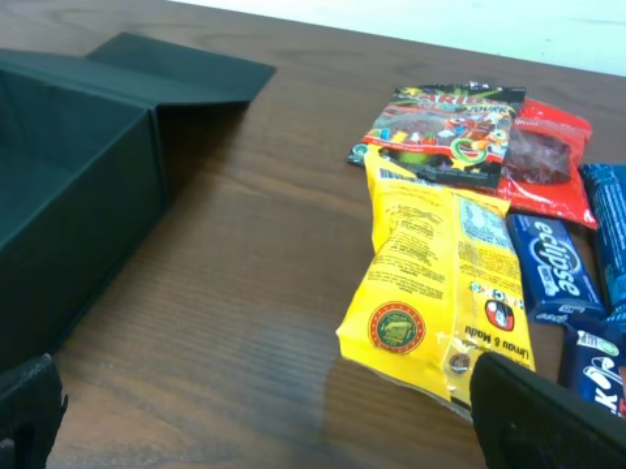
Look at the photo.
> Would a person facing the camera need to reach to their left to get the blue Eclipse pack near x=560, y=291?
Yes.
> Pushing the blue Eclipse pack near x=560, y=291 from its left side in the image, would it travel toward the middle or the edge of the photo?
The edge.
